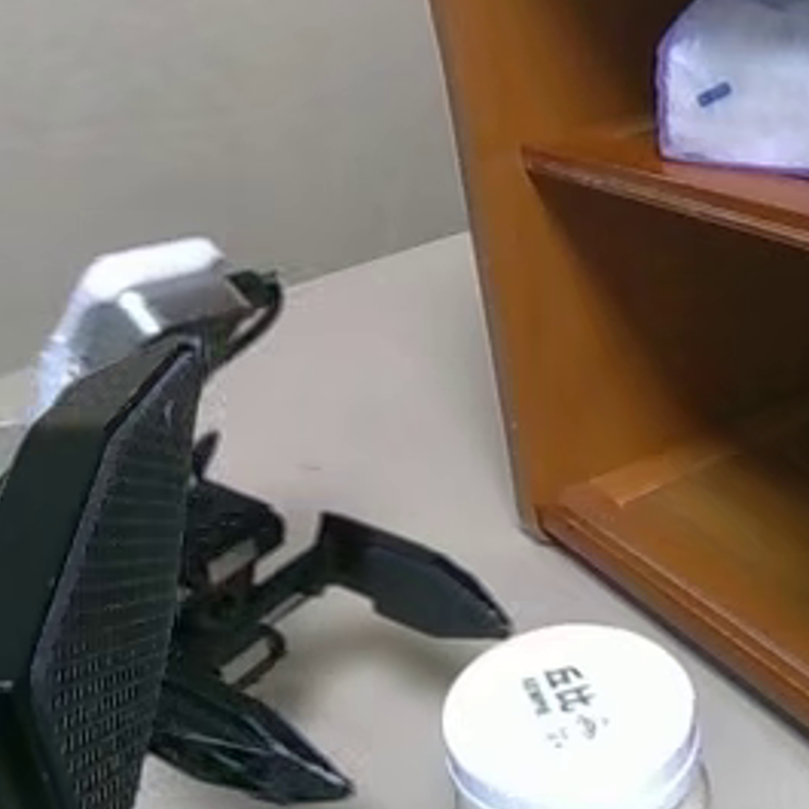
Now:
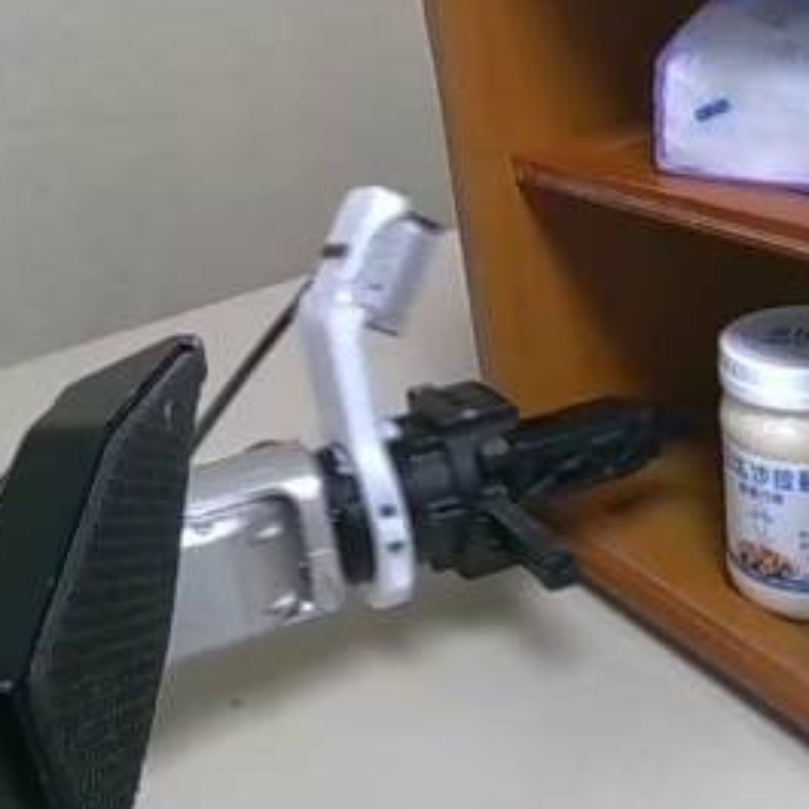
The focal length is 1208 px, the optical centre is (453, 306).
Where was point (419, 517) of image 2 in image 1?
moved
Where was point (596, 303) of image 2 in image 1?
[612, 294]
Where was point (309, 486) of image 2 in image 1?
moved
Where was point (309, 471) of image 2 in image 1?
moved
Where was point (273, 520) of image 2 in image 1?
moved
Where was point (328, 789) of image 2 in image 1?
hidden
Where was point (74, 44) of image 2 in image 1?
[125, 41]
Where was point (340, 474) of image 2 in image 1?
moved
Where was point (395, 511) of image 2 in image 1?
moved
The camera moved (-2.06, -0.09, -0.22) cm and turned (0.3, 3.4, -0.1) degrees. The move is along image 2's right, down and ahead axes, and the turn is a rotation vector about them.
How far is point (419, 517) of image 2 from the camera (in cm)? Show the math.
Same point in image 1: it moved, so can't triangulate
Depth by eye ≈ 36.8 cm
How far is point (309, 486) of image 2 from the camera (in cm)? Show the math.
Same point in image 1: it moved, so can't triangulate
Depth by eye ≈ 35.7 cm
